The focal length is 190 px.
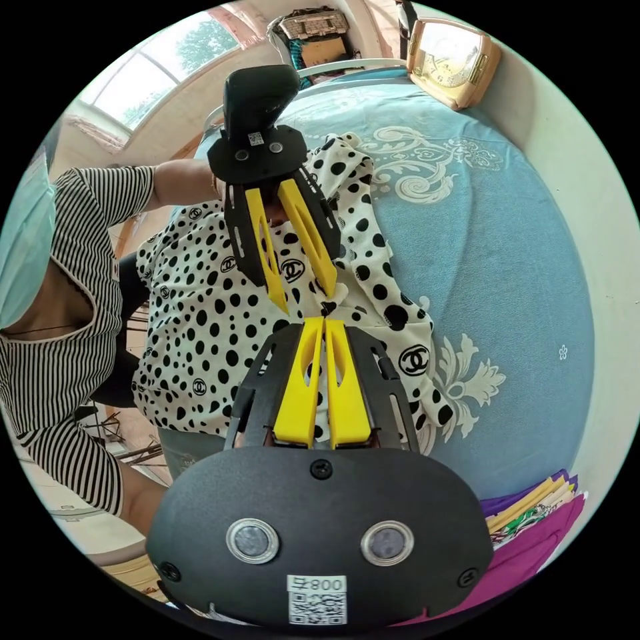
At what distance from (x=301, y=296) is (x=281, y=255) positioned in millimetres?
64

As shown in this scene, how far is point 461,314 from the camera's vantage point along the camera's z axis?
0.556 ft

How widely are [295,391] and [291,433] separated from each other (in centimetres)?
1.8

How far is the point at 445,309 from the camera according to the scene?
0.175 m

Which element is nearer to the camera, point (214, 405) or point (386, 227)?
point (386, 227)

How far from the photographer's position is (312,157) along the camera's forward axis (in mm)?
224

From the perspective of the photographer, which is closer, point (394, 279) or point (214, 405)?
point (394, 279)

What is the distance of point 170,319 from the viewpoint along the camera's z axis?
0.965ft

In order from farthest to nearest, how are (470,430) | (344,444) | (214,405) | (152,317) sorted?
(152,317), (214,405), (470,430), (344,444)

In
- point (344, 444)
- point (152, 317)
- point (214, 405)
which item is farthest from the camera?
point (152, 317)

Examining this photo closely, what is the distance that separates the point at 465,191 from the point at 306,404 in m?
0.317

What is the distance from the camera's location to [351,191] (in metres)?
0.217

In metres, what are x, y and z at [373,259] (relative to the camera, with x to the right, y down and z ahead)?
(0.058, -0.072, 0.192)

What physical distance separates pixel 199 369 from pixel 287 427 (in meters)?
0.278

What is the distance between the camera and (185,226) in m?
0.317

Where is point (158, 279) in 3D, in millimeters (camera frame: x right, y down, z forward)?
(-351, -100, 310)

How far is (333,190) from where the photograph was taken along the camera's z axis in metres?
0.215

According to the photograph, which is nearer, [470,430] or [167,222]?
[470,430]

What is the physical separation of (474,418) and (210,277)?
16.57 inches

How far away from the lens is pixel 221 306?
0.260m

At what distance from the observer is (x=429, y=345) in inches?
6.49

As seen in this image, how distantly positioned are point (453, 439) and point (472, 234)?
0.245 m

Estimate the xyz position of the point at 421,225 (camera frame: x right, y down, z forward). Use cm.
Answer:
(12.5, -12.3, 19.1)
